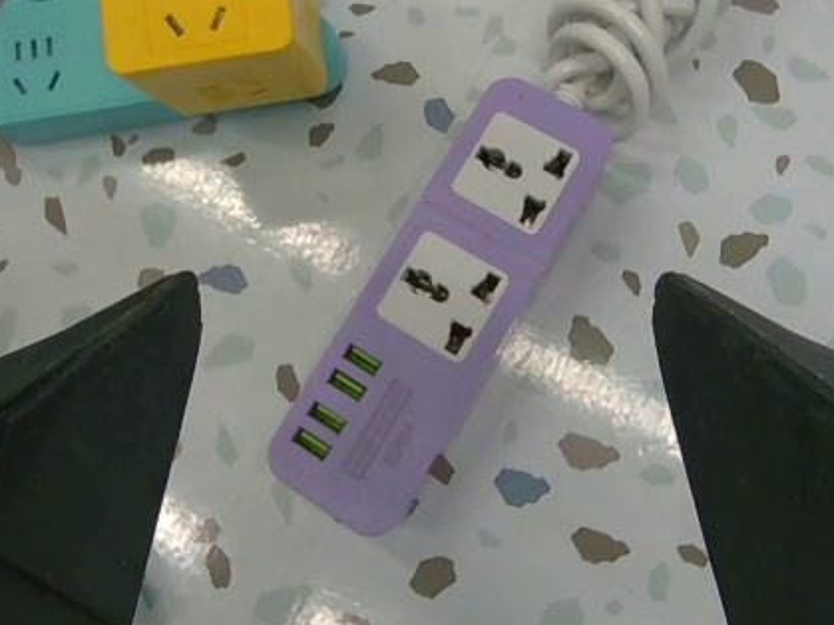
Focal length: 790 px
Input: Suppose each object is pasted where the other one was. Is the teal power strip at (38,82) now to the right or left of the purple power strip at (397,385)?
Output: Right
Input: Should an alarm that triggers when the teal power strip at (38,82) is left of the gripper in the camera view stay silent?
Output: No
